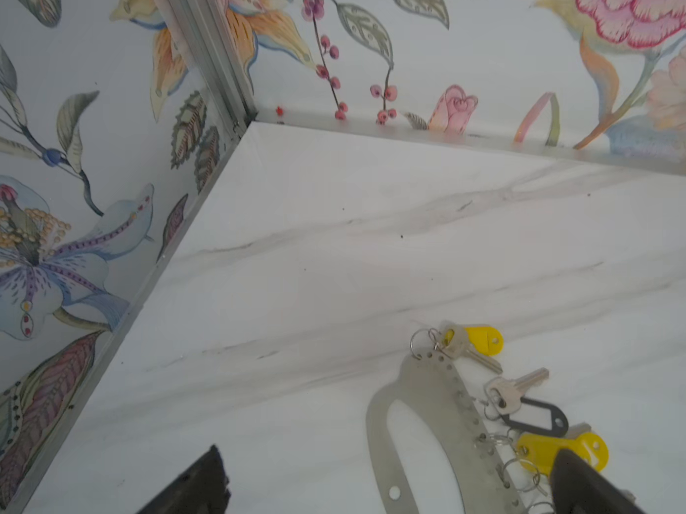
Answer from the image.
(1) How far are the pincers' tips from the yellow-tagged key at (537, 448) in centimetres?
Solution: ~18.3 centimeters
